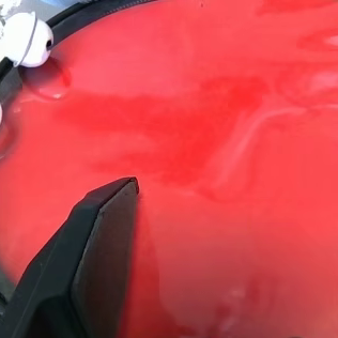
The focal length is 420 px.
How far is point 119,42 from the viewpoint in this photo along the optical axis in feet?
0.617

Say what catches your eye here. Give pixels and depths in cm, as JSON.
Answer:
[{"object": "ping-pong paddle", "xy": [239, 182], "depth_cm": 13.1}]

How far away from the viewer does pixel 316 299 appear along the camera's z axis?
0.107m

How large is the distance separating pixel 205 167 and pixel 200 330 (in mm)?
50

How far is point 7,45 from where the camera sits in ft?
0.604

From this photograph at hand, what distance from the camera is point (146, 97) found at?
0.541 ft

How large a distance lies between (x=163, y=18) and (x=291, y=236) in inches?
4.57

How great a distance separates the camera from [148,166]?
144 millimetres

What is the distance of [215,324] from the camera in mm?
113

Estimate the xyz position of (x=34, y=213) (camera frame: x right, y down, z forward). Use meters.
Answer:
(-0.044, 0.015, 0.147)

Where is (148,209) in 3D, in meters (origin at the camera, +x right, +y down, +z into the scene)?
(-0.006, 0.013, 0.135)

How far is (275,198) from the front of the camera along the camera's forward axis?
0.410ft

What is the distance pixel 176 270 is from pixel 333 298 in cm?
4.4

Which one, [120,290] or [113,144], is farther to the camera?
[113,144]

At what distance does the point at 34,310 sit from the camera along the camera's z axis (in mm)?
77

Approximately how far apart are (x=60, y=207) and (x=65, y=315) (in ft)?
0.226

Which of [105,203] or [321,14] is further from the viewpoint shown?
[321,14]
